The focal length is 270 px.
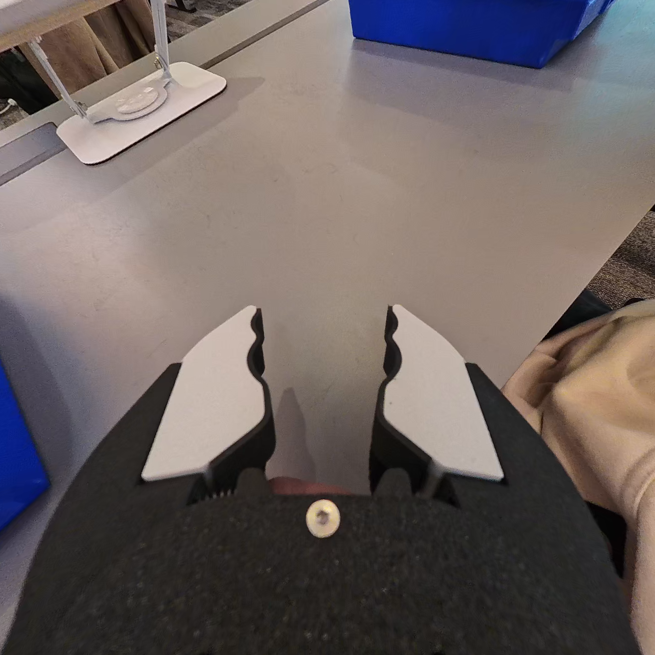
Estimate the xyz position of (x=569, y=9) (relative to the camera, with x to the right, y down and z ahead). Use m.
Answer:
(0.219, -0.287, 0.248)

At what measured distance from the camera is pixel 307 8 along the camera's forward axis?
1.599 ft

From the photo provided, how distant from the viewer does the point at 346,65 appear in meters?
0.366

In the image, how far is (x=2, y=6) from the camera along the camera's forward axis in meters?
0.221

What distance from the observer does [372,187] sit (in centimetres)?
25.2

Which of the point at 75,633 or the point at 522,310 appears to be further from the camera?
the point at 522,310

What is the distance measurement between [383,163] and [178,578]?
12.08 inches

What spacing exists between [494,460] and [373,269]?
16.6cm

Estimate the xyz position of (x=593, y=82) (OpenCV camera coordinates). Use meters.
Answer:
(0.262, -0.241, 0.271)

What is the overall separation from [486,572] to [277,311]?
0.597ft

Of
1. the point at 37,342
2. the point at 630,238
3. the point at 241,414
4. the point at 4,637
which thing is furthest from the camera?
the point at 630,238

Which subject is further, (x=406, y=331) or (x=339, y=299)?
(x=339, y=299)

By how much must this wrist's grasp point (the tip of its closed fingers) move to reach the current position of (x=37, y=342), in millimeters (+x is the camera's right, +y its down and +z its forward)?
(-239, 22, 84)

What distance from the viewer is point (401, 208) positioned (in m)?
0.234

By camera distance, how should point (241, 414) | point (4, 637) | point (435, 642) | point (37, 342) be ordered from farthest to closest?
1. point (37, 342)
2. point (4, 637)
3. point (241, 414)
4. point (435, 642)

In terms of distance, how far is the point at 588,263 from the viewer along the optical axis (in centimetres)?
18.5

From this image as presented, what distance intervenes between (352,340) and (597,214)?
8.00 inches

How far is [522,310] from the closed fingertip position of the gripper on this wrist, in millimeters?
132

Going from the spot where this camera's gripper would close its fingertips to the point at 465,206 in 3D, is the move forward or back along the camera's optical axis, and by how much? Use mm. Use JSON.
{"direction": "forward", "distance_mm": 81}

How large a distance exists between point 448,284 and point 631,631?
0.177 metres

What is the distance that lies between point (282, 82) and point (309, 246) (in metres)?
0.303

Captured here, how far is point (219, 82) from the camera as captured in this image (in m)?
0.393

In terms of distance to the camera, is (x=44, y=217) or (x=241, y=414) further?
(x=44, y=217)

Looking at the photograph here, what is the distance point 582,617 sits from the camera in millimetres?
41

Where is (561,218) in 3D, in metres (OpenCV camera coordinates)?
(0.174, -0.081, 0.205)

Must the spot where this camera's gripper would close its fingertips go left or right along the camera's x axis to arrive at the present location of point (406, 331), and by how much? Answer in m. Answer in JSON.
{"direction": "right", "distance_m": 0.032}

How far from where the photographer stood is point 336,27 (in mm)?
428
